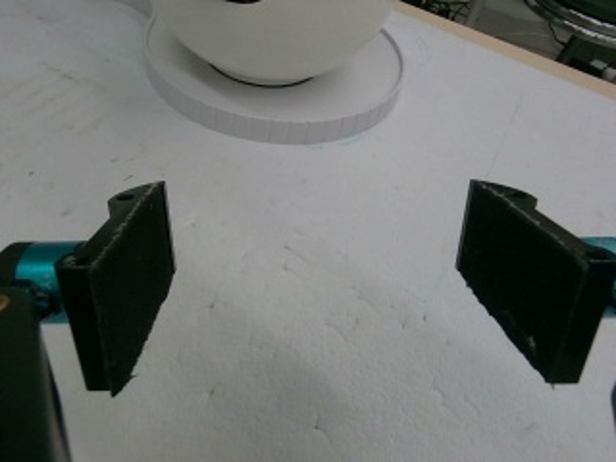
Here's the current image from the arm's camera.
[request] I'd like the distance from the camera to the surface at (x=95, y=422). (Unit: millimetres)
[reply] 130 millimetres from the camera.
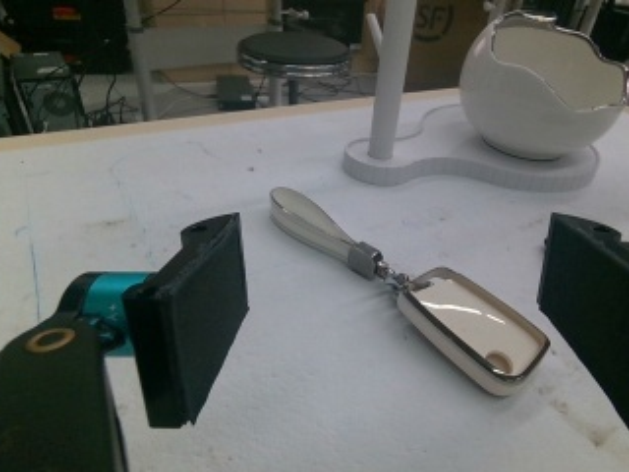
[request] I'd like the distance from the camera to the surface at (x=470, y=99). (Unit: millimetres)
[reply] 347 millimetres from the camera.
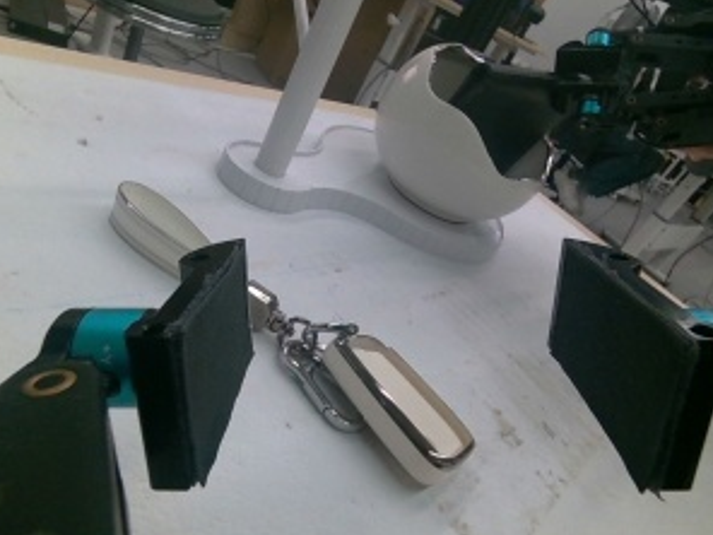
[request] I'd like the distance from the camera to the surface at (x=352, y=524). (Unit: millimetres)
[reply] 172 millimetres from the camera.
